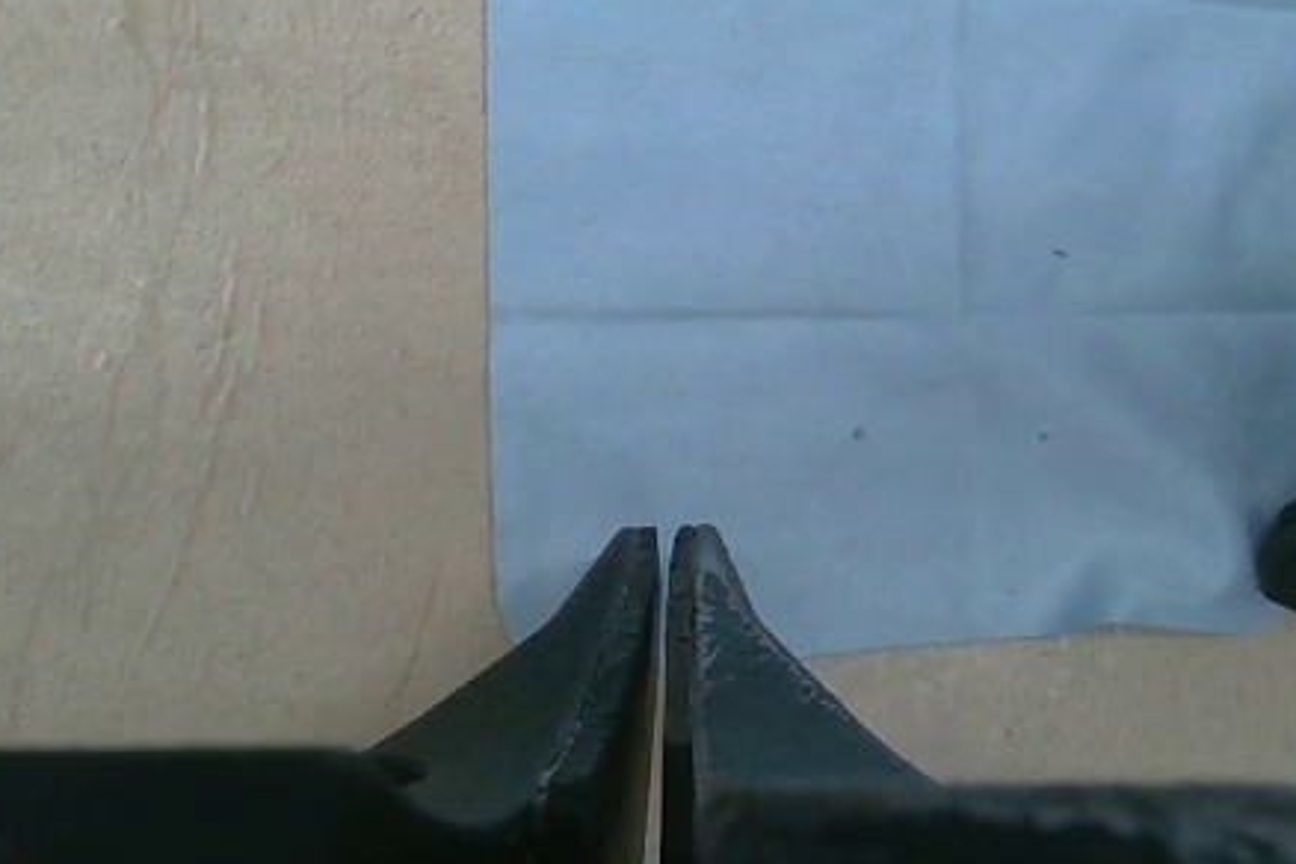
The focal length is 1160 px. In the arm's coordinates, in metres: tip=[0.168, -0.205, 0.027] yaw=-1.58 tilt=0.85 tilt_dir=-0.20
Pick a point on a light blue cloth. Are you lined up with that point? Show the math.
Light blue cloth: pixel (924, 45)
Spot straight below the gripper: (649, 535)
Error right in the picture ≈ 0.039 m
Error up in the picture ≈ 0.070 m
Picture right, in the arm's axes = (cos(yaw), sin(yaw)) = (cos(-1.58), sin(-1.58)) = (-0.009, -1.000)
Picture up, in the arm's axes = (-sin(yaw), cos(yaw)) = (1.000, -0.009)
Move = error right * picture right + error up * picture up = 0.039 * (-0.009, -1.000) + 0.070 * (1.000, -0.009) = (0.070, -0.040) m
Goal = tip + move = (0.168, -0.205) + (0.070, -0.040) = (0.238, -0.245) m
Distance to move = sqrt(0.070^2 + (-0.040)^2) = 0.081 m
Lined up (within 0.02 m)? 0.081 >= 0.02, so no
